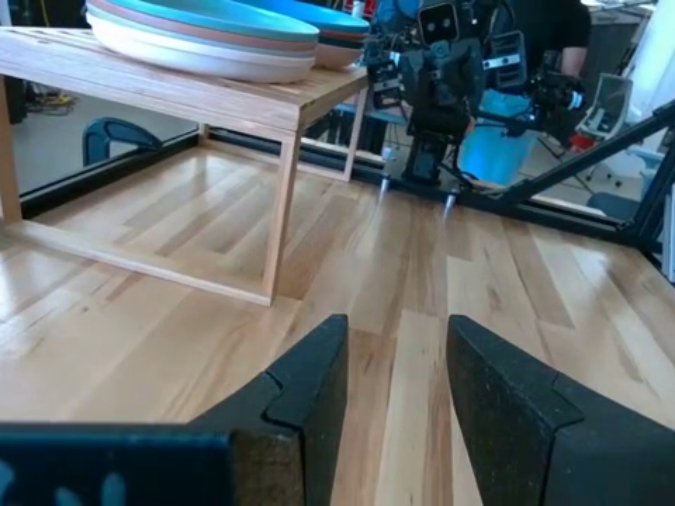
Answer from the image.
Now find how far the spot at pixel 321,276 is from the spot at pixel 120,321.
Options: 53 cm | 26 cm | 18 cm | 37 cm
18 cm
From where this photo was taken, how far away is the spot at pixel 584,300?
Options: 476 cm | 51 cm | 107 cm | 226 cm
51 cm
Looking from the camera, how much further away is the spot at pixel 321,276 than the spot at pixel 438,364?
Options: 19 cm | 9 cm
9 cm
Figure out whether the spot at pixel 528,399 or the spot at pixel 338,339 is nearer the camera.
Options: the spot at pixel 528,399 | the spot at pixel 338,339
the spot at pixel 528,399
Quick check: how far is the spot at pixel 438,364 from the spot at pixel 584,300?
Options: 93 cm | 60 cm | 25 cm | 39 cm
25 cm
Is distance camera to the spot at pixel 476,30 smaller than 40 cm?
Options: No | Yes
No
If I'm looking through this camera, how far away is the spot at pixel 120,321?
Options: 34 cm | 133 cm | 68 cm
34 cm
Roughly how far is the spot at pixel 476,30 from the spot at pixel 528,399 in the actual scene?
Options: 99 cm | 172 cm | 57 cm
57 cm
